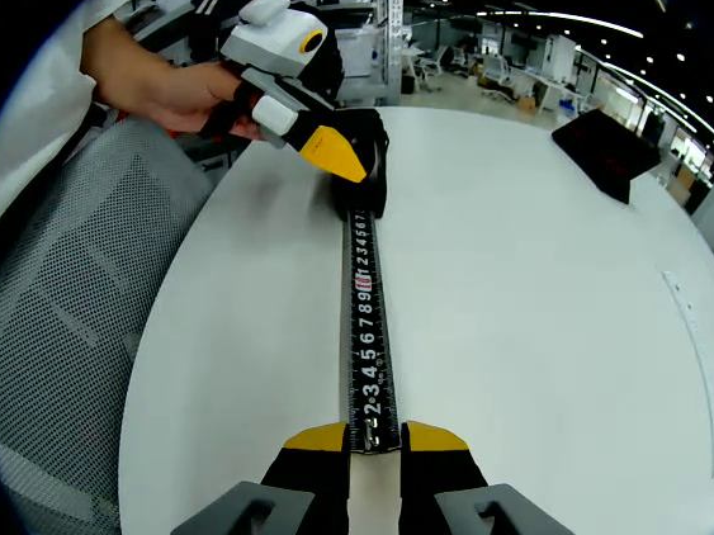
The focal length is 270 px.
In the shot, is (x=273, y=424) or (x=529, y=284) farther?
(x=529, y=284)

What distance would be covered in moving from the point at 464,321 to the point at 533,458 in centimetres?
10.2

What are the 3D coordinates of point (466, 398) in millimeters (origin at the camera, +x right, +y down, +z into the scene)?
(62, 75, 131)

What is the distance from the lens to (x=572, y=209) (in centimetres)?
24.2

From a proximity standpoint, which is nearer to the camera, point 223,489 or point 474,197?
point 223,489

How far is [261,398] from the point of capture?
13.8 cm

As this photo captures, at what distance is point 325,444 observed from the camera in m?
0.078

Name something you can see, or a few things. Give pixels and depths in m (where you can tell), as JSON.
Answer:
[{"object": "blade", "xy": [363, 334], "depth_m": 0.142}, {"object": "case", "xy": [363, 160], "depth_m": 0.195}, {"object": "mesh chair", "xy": [61, 334]}]

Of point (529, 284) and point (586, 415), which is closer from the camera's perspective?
point (586, 415)

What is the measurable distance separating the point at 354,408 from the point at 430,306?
0.091 metres

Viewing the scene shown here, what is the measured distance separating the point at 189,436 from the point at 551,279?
11.47 inches

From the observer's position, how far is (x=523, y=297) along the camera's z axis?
172mm

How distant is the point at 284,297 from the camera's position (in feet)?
0.605

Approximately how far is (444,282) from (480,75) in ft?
16.244

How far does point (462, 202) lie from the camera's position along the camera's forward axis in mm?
246

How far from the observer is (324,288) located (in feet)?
0.614

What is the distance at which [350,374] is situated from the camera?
0.395 ft

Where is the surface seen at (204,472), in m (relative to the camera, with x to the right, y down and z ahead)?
(-0.095, 0.118, 0.106)
